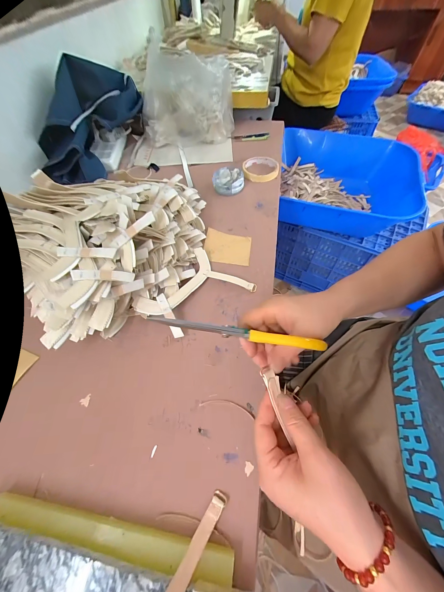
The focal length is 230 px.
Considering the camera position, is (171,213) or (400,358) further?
(171,213)

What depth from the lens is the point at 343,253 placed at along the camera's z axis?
37.29 inches

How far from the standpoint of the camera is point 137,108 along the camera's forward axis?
62.4cm

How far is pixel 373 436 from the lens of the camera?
0.790ft

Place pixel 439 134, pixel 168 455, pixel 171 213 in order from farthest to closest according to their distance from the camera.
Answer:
pixel 439 134 → pixel 171 213 → pixel 168 455

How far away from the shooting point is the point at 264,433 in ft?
0.700

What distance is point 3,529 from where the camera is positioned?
213 millimetres

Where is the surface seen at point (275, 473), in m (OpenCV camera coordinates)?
(0.045, 0.148, 0.189)

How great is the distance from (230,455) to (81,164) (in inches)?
25.88

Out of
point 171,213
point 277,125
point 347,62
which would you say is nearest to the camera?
point 171,213

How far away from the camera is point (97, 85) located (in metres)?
0.557

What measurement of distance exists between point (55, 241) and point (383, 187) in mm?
1167

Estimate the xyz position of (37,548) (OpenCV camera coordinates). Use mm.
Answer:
(-167, 229, 205)

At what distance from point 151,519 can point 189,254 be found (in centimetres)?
34.2

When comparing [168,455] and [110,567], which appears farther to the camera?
[168,455]

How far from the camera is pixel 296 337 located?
217 mm

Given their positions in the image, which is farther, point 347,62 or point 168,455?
point 347,62

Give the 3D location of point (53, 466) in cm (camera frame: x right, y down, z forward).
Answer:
(-19.3, 19.6, 25.9)

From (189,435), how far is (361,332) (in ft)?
1.017

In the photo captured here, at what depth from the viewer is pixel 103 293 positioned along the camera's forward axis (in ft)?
0.920

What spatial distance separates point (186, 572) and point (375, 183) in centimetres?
126.3

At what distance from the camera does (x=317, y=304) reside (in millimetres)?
255

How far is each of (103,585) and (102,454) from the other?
0.104 m
